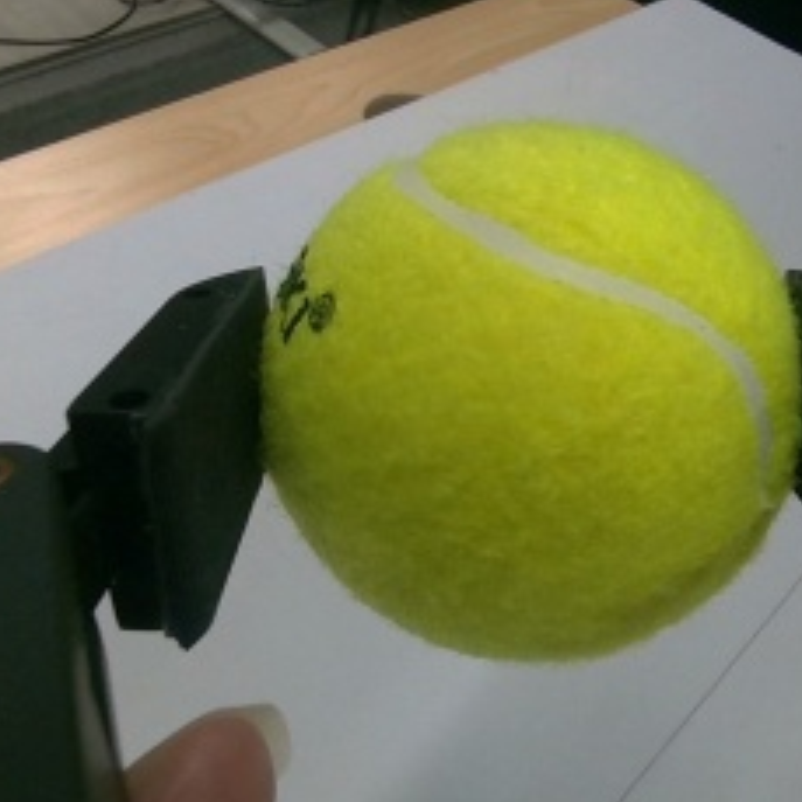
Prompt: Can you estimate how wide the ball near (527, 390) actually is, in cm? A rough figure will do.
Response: 7

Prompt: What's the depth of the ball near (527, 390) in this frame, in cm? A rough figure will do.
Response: 8

